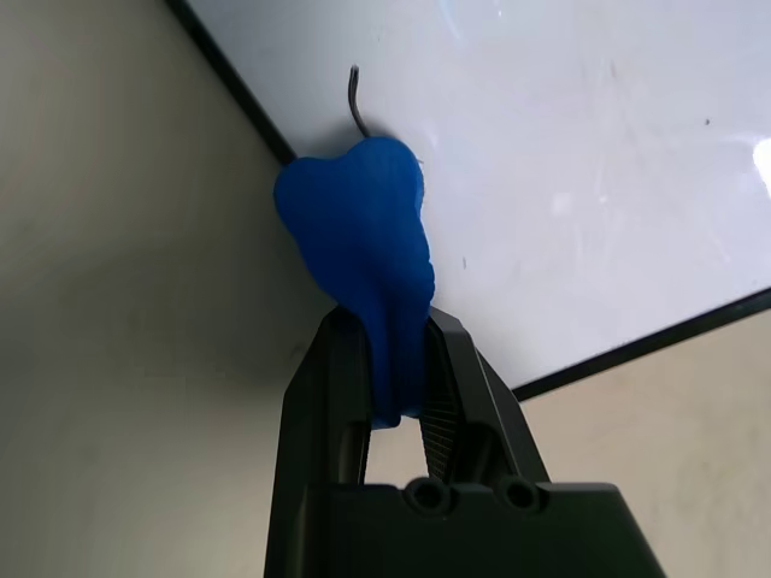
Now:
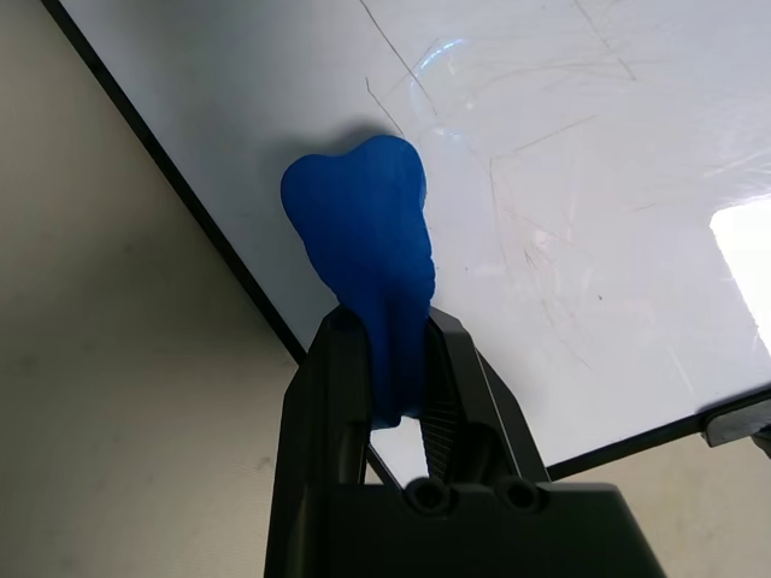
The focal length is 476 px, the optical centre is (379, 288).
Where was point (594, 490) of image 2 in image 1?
on the gripper
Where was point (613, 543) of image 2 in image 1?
on the gripper
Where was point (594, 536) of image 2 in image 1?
on the gripper
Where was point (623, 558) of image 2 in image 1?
on the gripper
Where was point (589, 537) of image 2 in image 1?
on the gripper
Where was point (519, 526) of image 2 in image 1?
on the gripper
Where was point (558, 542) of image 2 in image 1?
on the gripper
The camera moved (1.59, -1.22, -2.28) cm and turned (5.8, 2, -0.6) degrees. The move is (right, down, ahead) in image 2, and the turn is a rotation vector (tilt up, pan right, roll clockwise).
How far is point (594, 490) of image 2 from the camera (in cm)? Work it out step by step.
Same point in image 1: it moves with the camera, so can't triangulate
Depth ≈ 6.6 cm
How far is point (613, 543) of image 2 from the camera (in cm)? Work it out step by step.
Same point in image 1: it moves with the camera, so can't triangulate
Depth ≈ 6.0 cm
